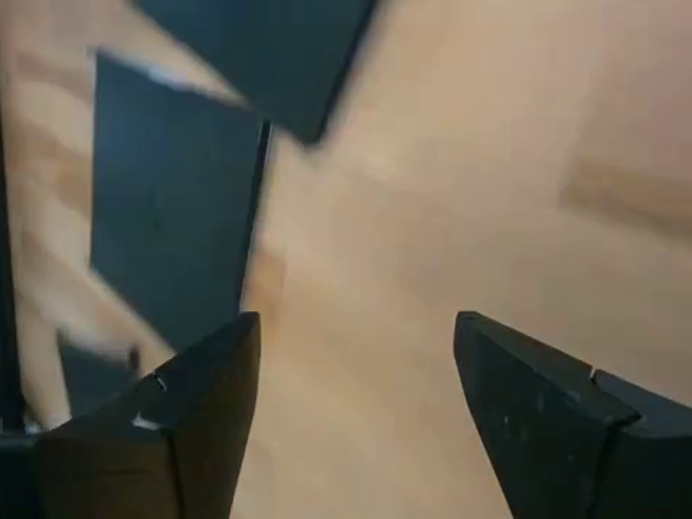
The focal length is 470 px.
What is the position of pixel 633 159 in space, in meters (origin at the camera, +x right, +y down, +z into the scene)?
(0.061, -0.021, 0.102)

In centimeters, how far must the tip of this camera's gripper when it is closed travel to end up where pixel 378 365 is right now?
5.0

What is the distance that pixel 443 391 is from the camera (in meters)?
0.141

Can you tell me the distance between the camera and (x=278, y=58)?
0.164 meters

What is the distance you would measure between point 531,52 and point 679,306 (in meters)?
0.065

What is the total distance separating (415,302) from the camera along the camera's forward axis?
0.143 m

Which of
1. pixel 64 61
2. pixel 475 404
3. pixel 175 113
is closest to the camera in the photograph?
pixel 475 404

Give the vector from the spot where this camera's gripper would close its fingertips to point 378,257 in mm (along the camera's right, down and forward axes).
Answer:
(5, -20, 40)

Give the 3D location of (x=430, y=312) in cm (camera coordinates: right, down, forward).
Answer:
(2.5, 1.6, 14.0)

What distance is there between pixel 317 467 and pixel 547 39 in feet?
0.535

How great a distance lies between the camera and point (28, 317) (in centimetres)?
42.3

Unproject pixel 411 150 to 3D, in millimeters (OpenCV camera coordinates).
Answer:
(19, -31, 136)

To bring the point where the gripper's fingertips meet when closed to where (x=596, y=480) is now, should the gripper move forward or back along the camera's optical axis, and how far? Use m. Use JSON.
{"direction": "back", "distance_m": 0.046}

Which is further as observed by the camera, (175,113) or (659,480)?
(175,113)

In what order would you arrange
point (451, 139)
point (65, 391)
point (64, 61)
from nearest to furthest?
1. point (451, 139)
2. point (64, 61)
3. point (65, 391)

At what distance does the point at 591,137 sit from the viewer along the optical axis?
10.6 centimetres

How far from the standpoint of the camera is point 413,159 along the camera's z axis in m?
0.136

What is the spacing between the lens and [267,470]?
207 mm

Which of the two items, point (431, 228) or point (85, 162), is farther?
point (85, 162)

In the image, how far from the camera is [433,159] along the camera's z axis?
0.132 meters

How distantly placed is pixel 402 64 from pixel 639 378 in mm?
99

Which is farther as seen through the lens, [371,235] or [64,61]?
[64,61]

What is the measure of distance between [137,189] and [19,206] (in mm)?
220

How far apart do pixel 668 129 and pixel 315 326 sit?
119 millimetres

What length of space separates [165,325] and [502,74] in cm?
20.5

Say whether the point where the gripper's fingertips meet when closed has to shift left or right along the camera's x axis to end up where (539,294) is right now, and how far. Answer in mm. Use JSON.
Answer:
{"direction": "right", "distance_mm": 43}

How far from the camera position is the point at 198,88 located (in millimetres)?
197
